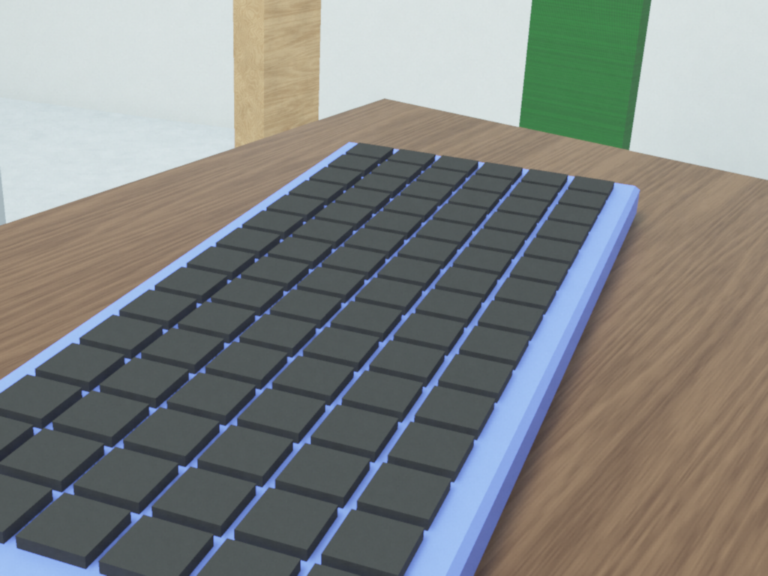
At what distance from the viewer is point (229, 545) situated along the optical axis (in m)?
0.209

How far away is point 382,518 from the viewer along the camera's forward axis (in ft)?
0.719

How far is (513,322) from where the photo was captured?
306mm

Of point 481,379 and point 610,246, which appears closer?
point 481,379

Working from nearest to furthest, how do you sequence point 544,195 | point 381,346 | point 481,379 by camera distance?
point 481,379
point 381,346
point 544,195

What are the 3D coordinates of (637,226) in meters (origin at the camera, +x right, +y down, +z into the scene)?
(0.103, -0.025, 0.433)

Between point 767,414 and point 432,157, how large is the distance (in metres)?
0.195

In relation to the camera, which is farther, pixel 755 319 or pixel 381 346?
pixel 755 319

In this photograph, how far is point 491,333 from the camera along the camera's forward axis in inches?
11.78

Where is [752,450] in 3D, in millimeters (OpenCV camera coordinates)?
(98, 43, 282)

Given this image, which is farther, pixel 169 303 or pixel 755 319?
pixel 755 319

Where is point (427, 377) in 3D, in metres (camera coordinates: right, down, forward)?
(0.011, 0.023, 0.274)

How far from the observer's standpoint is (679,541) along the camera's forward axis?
245 millimetres

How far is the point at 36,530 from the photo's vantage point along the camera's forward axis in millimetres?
210

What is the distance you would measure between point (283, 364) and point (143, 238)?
0.135 m

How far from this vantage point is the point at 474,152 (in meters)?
0.515

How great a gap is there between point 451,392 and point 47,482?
99mm

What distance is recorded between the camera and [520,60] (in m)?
3.407

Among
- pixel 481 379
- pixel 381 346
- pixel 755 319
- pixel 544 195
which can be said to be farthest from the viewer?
pixel 544 195

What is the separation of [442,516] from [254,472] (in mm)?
42

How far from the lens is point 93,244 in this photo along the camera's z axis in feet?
1.272

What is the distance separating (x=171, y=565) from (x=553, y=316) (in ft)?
0.505

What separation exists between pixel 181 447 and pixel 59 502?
0.101ft
